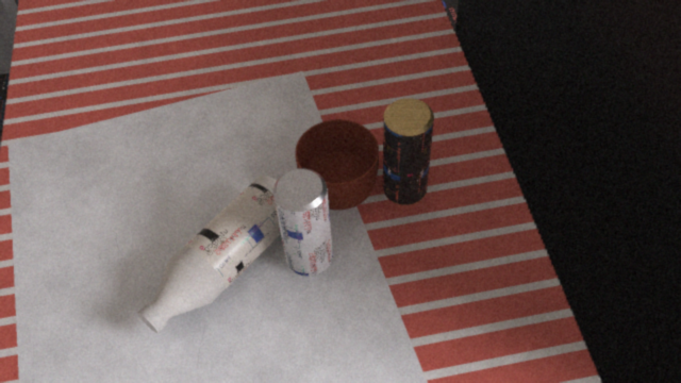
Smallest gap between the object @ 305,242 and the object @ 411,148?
Approximately 93 mm.
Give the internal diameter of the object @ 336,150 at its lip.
Approximately 93 mm.
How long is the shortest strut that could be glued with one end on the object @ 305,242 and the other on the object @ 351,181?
Approximately 37 mm.
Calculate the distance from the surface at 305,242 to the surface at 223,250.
Approximately 89 mm.
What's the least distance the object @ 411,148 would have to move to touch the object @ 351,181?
Approximately 5 mm.
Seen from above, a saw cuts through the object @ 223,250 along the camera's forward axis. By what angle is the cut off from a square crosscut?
Approximately 51 degrees.
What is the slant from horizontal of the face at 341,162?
Approximately 0 degrees.
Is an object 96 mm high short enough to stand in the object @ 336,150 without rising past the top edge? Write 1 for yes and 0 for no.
0
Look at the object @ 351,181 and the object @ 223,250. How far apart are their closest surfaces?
Approximately 29 mm.
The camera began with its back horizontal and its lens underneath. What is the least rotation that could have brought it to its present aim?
Approximately 36 degrees.
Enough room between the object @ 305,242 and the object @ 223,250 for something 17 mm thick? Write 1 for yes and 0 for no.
0
